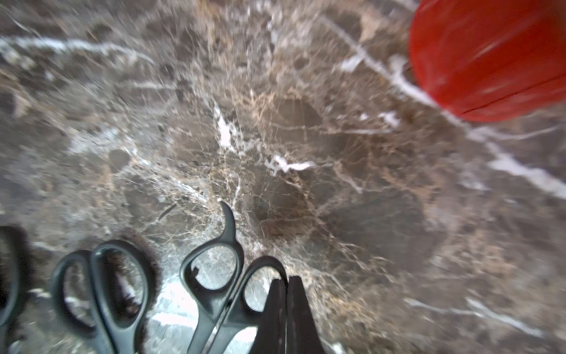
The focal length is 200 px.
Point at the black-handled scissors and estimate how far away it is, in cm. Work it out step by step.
Location: (113, 336)
Edges: (51, 278), (148, 309)
Size in pixels = √((148 - 51)² + (309 - 278)²) = 102 px
Actual size ≈ 7.1 cm
Depth = focal length · actual size / size in pixels = 200 · 7.1 / 102 = 13.9 cm
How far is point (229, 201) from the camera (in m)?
0.136
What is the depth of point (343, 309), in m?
0.131
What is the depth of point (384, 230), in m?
0.129
